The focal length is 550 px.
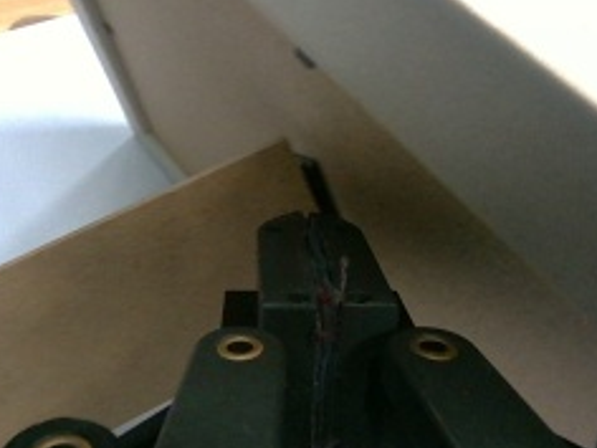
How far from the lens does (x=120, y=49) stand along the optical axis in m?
0.221

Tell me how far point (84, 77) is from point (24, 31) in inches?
2.09

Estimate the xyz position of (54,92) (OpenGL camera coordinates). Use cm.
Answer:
(-13.4, 7.2, -29.2)

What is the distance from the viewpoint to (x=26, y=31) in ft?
1.049

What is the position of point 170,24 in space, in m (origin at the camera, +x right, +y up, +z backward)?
(-0.039, 0.061, -0.167)

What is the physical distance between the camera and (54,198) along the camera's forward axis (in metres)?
0.245

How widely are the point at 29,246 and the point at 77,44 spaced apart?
0.157 metres

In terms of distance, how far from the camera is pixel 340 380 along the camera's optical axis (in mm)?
82

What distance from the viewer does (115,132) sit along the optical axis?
286 millimetres

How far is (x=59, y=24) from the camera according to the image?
334mm

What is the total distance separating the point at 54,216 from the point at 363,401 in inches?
7.85

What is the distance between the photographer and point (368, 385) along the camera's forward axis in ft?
0.269

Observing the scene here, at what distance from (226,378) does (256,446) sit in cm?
1.2

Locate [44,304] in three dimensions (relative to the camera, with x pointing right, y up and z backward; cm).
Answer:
(-6.1, -2.0, -12.7)

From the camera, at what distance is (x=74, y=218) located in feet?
0.793

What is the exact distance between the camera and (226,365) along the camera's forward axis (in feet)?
0.221
